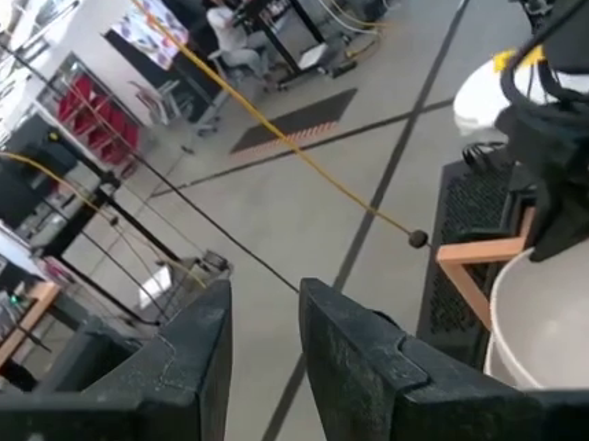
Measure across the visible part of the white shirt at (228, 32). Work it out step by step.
Actual size ≈ 45.2 cm
Edges: (218, 7), (236, 50)
Size in the image = √((236 - 218)² + (50 - 7)²) = 47 px
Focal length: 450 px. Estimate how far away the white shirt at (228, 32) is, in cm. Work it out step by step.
Distance from the camera = focal length · actual size / size in the image = 450 · 45.2 / 47 = 432.8 cm
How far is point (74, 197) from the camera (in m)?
2.546
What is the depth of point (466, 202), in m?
1.072
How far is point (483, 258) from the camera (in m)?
0.440
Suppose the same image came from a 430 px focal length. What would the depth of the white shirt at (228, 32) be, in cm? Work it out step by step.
Distance from the camera = focal length · actual size / size in the image = 430 · 45.2 / 47 = 413.5 cm
